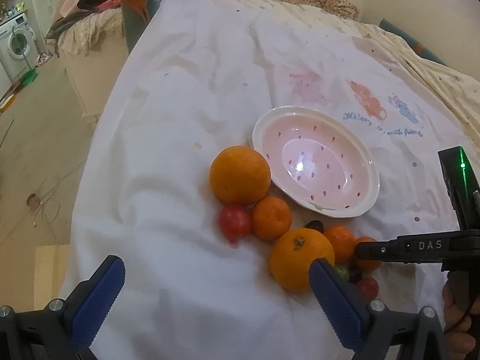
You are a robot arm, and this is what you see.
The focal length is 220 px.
Between the large orange @ [239, 175] and the sheet @ [200, 316], the lens is nearest to the sheet.
The pink plate is at a depth of twenty-nine centimetres.
A gripper closing on the large orange @ [239, 175] needs an opening of about six centimetres.
